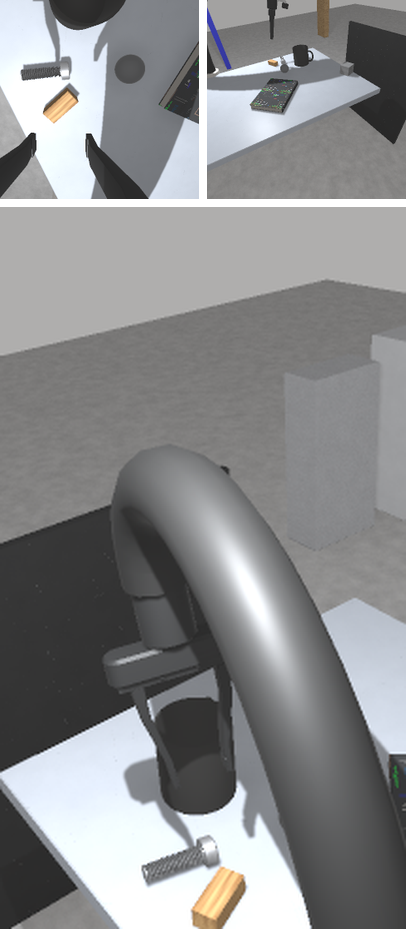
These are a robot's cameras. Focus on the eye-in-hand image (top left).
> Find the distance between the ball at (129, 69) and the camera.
The depth of the ball at (129, 69) is 274 mm.
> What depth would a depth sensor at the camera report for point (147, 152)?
Looking through the camera, point (147, 152) is about 404 mm away.
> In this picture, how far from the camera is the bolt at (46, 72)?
The distance between the lens and the bolt at (46, 72) is 269 mm.
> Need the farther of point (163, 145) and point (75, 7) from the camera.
Of the two, point (163, 145) and point (75, 7), the farther is point (163, 145).
